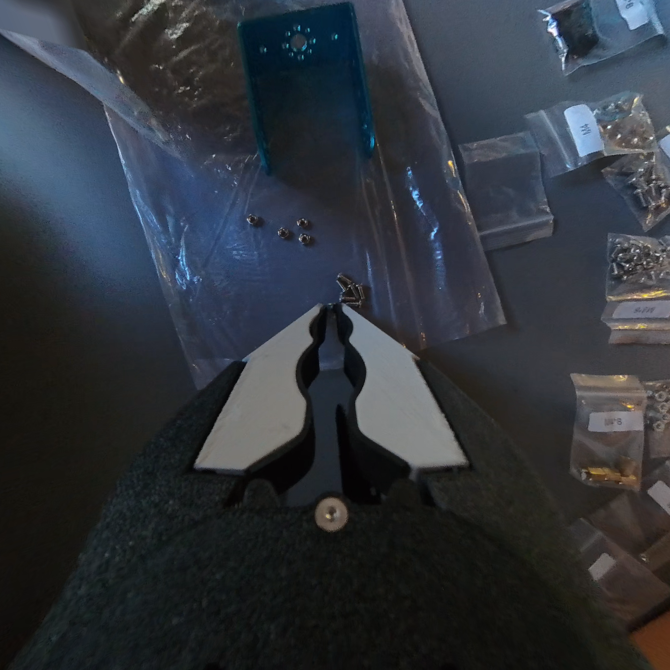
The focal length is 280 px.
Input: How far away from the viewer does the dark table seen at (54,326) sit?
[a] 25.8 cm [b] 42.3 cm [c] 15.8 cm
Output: [c]
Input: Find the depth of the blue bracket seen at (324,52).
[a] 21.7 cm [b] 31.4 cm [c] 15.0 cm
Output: [c]
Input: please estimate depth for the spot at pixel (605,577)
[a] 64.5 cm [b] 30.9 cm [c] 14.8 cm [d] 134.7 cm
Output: [c]
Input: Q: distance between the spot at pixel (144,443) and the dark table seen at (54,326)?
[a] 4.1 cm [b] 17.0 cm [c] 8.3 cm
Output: [c]
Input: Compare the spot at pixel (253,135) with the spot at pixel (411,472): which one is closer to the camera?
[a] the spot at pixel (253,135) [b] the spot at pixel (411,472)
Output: [b]
